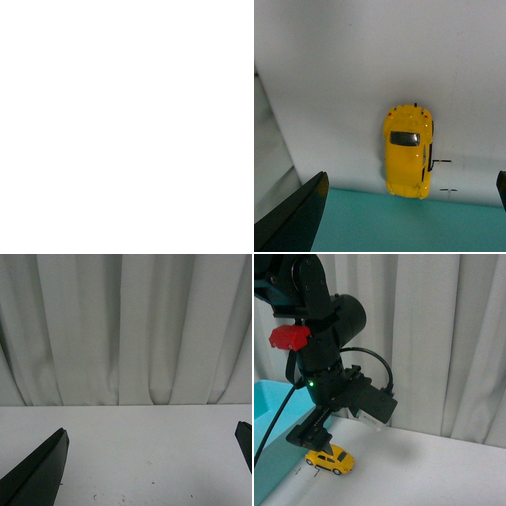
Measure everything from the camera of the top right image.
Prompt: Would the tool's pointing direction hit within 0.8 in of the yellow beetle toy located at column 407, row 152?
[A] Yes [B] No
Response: [B] No

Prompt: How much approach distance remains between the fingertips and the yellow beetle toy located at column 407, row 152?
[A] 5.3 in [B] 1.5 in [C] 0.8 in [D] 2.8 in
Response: [D] 2.8 in

